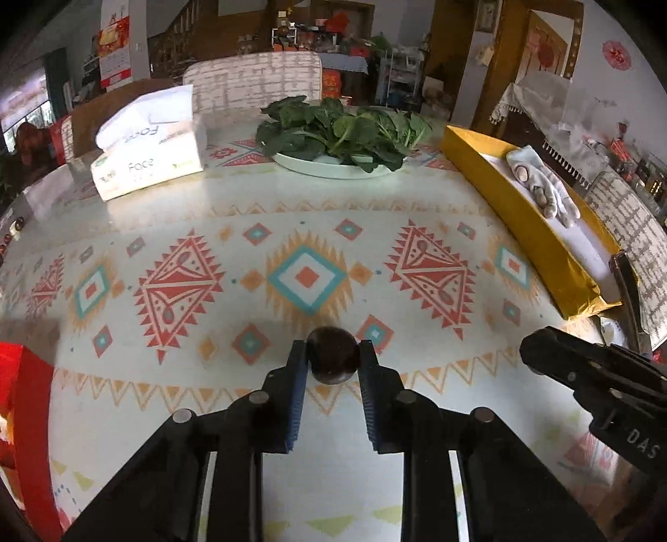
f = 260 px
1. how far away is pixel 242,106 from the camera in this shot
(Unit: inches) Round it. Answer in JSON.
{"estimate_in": 23}
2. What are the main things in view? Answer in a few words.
Dark ball, leafy greens, tissue pack, gold tray, glove, patterned tablecloth, black gripper
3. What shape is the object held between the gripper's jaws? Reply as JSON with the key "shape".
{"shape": "round"}
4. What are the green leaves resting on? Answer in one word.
Plate
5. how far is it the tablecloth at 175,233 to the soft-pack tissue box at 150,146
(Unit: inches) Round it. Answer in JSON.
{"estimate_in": 5}
